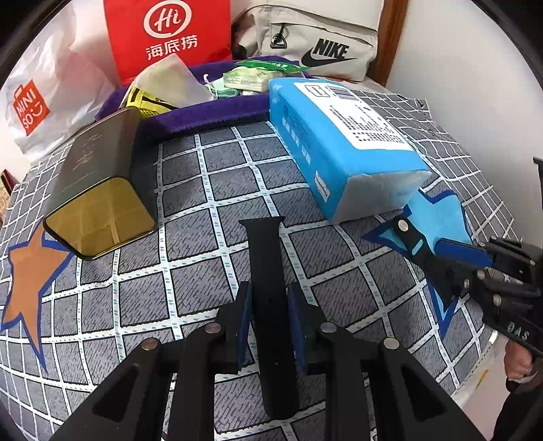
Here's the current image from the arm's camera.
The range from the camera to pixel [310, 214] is 0.16 meters.
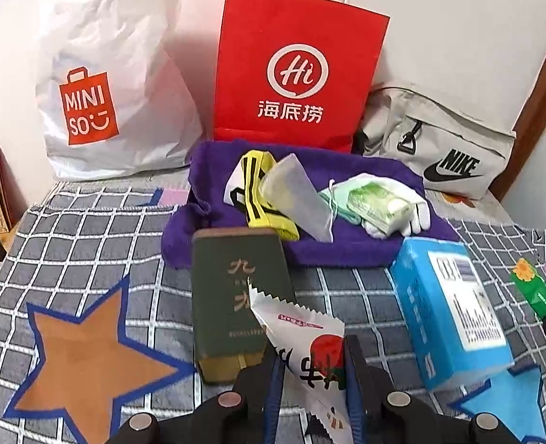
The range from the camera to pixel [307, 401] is 0.10 meters.
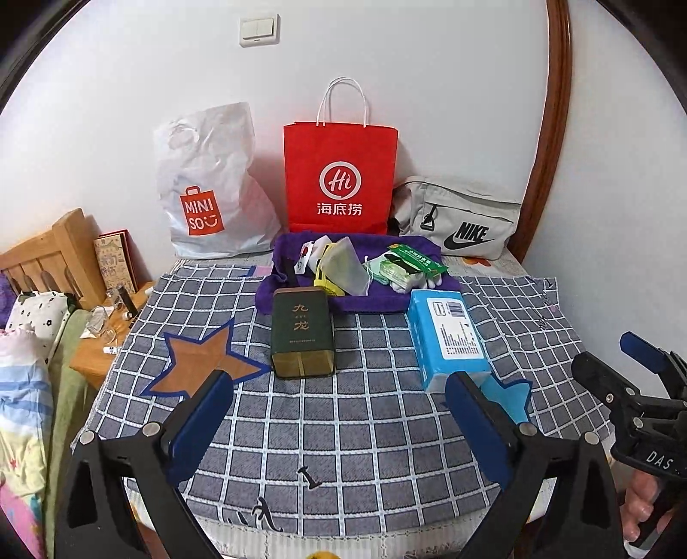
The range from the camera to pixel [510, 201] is 0.54 meters.
